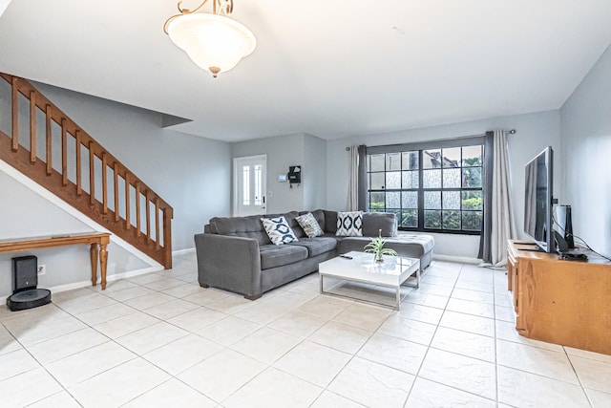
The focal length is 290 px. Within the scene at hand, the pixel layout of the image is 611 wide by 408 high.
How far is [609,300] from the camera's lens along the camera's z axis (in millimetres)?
2115

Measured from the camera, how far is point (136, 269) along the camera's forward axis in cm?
427

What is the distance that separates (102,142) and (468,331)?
17.9 ft

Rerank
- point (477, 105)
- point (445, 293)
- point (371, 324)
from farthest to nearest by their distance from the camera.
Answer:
point (477, 105) → point (445, 293) → point (371, 324)

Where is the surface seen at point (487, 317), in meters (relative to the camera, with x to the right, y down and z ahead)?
(1.72, 1.07, 2.74)

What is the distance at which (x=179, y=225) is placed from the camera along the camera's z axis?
18.8ft

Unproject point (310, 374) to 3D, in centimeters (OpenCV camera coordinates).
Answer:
(3, 109, 187)

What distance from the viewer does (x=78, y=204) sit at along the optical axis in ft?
12.0

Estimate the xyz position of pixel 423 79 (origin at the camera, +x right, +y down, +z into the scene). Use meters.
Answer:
(1.29, -1.36, 3.17)

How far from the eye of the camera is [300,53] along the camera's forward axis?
258 centimetres

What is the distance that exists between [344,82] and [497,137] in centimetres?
294

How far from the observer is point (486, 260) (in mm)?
4680

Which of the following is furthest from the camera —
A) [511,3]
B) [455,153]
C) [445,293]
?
[455,153]

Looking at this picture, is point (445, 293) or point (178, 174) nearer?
point (445, 293)

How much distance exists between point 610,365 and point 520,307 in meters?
0.57

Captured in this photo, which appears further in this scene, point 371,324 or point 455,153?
point 455,153

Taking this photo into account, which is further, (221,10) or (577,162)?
(577,162)

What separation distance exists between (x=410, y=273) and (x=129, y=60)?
3.55 metres

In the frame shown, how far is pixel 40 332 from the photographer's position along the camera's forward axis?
245 cm

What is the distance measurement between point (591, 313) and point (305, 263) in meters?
2.80

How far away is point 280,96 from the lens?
12.1ft

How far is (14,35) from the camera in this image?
229 cm

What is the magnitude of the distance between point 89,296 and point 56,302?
0.28 m
